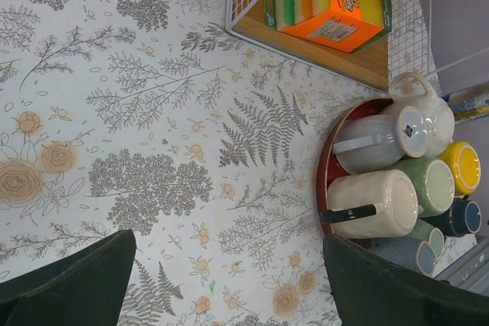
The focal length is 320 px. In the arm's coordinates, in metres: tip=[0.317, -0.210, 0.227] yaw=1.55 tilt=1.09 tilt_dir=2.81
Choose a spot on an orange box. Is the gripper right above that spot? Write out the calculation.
Orange box: pixel (339, 28)
Going straight down, the gripper lands at: (127, 240)
Gap right in the image ≈ 0.235 m
Gap up in the image ≈ 0.273 m
Image right, in the arm's axes = (cos(yaw), sin(yaw)) = (cos(1.55), sin(1.55)) = (0.021, 1.000)
Image up, in the arm's axes = (-sin(yaw), cos(yaw)) = (-1.000, 0.021)
Move = gap right × image right + gap up × image up = 0.235 × (0.021, 1.000) + 0.273 × (-1.000, 0.021) = (-0.268, 0.241) m
Target = tip + move = (0.317, -0.210) + (-0.268, 0.241) = (0.049, 0.031) m
Length of the move = √((-0.268)² + 0.241²) = 0.360 m
Lined up (within 0.02 m)? 0.360 ≥ 0.02, so no
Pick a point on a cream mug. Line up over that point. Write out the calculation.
Cream mug: pixel (435, 110)
Going straight down, the gripper lands at: (127, 240)
Gap right in the image ≈ 0.381 m
Gap up in the image ≈ 0.182 m
Image right, in the arm's axes = (cos(yaw), sin(yaw)) = (cos(1.55), sin(1.55)) = (0.021, 1.000)
Image up, in the arm's axes = (-sin(yaw), cos(yaw)) = (-1.000, 0.021)
Move = gap right × image right + gap up × image up = 0.381 × (0.021, 1.000) + 0.182 × (-1.000, 0.021) = (-0.174, 0.385) m
Target = tip + move = (0.317, -0.210) + (-0.174, 0.385) = (0.143, 0.175) m
Length of the move = √((-0.174)² + 0.385²) = 0.422 m
Lined up already (within 0.02 m)? 0.422 ≥ 0.02, so no
